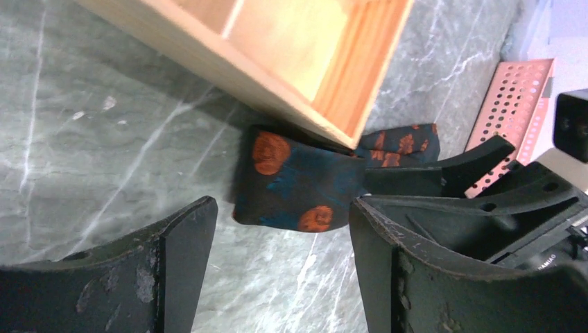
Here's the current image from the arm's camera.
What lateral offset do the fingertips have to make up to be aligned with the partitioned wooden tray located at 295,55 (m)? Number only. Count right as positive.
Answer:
+0.006
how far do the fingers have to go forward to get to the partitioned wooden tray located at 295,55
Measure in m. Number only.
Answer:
0.104
